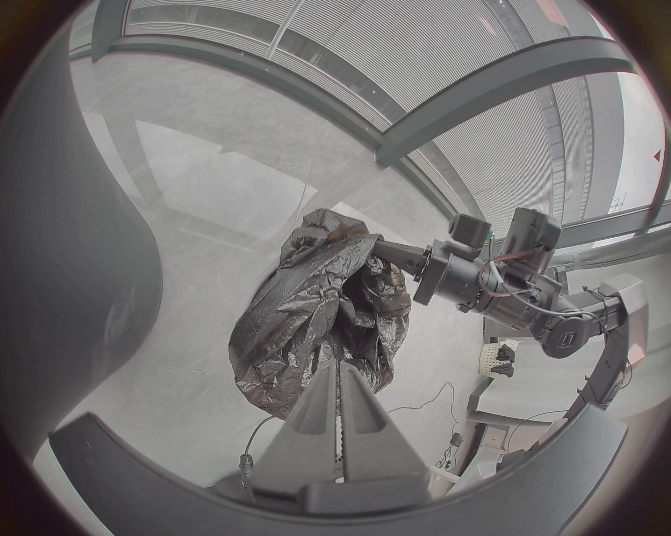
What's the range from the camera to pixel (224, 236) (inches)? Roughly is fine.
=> 14 in
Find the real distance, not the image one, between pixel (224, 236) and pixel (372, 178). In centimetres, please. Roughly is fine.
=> 60 cm
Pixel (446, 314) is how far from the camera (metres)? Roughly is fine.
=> 0.94 m
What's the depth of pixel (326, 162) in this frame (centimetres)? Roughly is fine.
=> 57 cm
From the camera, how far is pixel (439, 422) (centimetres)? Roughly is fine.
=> 84 cm
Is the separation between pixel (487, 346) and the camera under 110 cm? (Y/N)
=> N
